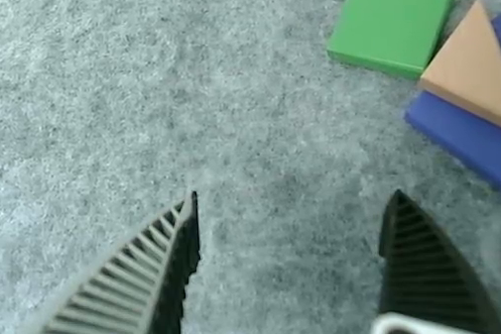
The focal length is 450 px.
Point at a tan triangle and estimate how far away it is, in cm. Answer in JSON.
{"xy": [467, 72], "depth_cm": 14.2}
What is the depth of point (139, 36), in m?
0.203
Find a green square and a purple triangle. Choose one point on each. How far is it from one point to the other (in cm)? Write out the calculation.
Green square: pixel (393, 17), depth ~ 16.3 cm
Purple triangle: pixel (500, 156), depth ~ 13.8 cm
Offset across the image ~ 5.5 cm
Depth offset = 16.3 - 13.8 = 2.5 cm
Distance = sqrt(offset across the image**2 + depth offset**2) = sqrt(5.5**2 + 2.5**2) = 6.0 cm
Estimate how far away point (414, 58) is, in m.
0.156
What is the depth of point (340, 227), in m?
0.150
